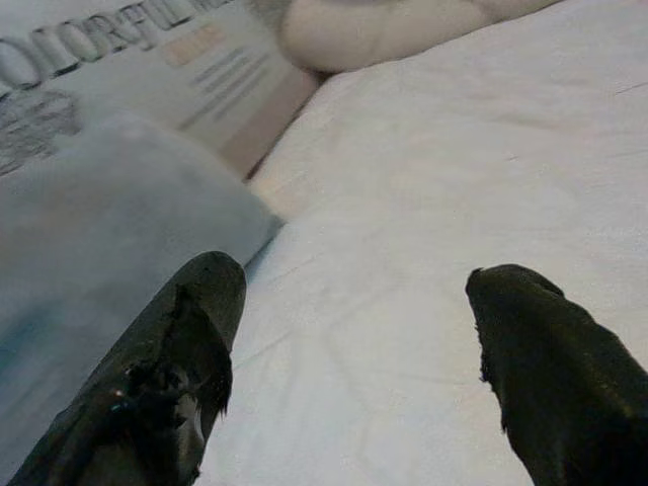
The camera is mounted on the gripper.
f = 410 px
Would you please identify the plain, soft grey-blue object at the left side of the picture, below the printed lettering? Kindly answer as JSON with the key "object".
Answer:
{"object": "pillow"}
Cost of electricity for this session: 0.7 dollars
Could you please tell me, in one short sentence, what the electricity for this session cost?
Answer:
The electricity for this session cost 0.7 dollars.
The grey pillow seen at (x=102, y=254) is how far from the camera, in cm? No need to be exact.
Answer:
33
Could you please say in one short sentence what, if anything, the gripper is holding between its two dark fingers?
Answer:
The gripper is not holding anything between its fingers.
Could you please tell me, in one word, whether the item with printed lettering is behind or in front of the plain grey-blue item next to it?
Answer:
Behind
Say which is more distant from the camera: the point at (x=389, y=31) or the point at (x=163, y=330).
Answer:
point at (x=389, y=31)
